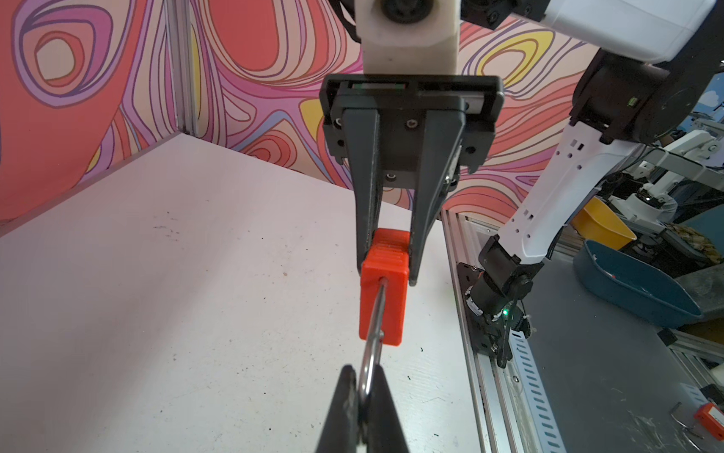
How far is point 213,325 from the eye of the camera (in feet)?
1.272

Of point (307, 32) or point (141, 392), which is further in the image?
point (307, 32)

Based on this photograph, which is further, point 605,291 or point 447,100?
point 605,291

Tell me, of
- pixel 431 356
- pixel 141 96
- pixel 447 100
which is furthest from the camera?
pixel 141 96

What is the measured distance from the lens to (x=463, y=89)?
0.155 metres

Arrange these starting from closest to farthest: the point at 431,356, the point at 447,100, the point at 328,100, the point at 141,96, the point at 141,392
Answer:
the point at 447,100 → the point at 328,100 → the point at 141,392 → the point at 431,356 → the point at 141,96

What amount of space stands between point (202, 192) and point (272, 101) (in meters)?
0.282

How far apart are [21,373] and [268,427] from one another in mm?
262

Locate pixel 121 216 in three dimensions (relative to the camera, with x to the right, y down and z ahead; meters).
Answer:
(-0.406, -0.017, 0.474)

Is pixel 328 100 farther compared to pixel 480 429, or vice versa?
pixel 480 429

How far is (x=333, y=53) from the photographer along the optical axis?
0.626 metres

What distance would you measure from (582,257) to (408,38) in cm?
82.5

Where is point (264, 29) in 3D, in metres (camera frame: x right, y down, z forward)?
(-0.216, -0.406, 0.619)

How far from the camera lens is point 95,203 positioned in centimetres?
47.9

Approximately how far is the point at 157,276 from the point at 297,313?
0.697 ft

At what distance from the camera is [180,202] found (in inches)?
21.09

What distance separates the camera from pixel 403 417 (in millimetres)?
375

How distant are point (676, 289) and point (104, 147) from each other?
4.347ft

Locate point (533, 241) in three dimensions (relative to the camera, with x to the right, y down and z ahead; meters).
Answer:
(0.250, 0.020, 0.418)

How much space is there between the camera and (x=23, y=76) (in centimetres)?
40.2

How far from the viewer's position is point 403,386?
40.5 cm

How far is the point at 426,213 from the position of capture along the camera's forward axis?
0.139 meters

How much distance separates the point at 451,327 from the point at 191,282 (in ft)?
1.421
